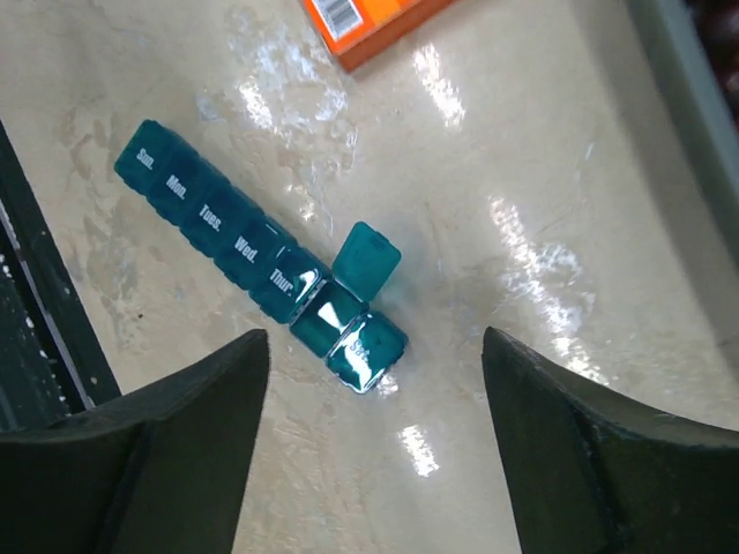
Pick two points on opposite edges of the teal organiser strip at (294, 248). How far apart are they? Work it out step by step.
Real size ≈ 19.7 cm
Edge pixels: (149, 120), (406, 347)
Apparent size = √((406 − 149)² + (347 − 120)²) = 343 px
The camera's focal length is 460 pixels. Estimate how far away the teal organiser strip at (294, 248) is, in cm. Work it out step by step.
Depth = focal length × real size ÷ apparent size = 460 × 19.7 ÷ 343 = 26.4 cm
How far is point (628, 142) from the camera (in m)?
0.231
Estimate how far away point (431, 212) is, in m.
0.254
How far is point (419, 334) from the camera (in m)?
0.258
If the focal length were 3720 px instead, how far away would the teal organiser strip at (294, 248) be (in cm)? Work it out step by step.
Depth = focal length × real size ÷ apparent size = 3720 × 19.7 ÷ 343 = 213.7 cm
